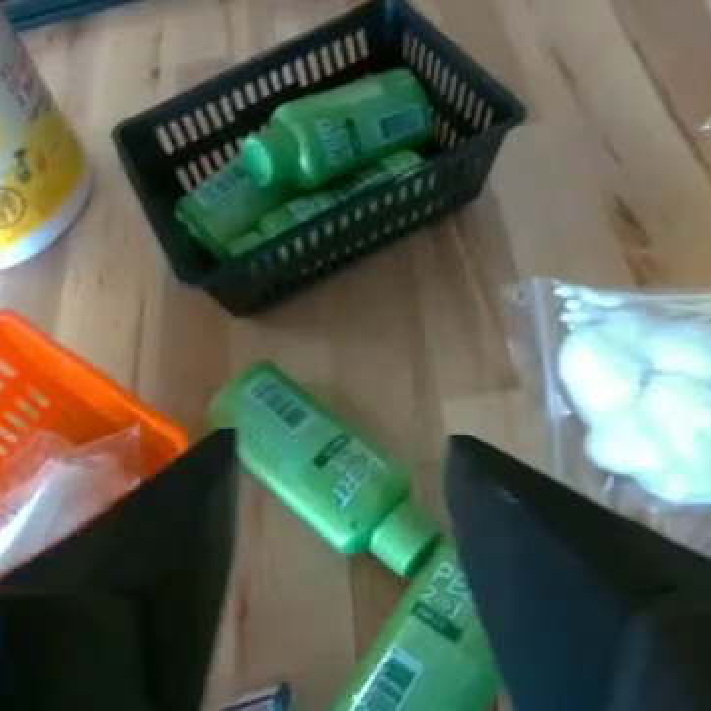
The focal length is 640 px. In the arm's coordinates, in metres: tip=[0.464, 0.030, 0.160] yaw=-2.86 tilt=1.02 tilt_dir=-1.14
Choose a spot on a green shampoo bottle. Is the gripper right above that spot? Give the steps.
Green shampoo bottle: pixel (425, 670)
Where the gripper would land: (402, 638)
Error right in the picture ≈ 0.005 m
Error up in the picture ≈ -0.010 m
Picture right, in the arm's axes = (cos(yaw), sin(yaw)) = (cos(-2.86), sin(-2.86)) = (-0.961, -0.278)
Picture up, in the arm's axes = (-sin(yaw), cos(yaw)) = (0.278, -0.961)
Move = error right × picture right + error up × picture up = 0.005 × (-0.961, -0.278) + (-0.010) × (0.278, -0.961) = (-0.008, 0.008) m
New position = tip + move = (0.464, 0.030) + (-0.008, 0.008) = (0.456, 0.038) m
Distance to move = √((-0.008)² + 0.008²) = 0.011 m
Lined up (within 0.02 m)? 0.011 < 0.02, so yes
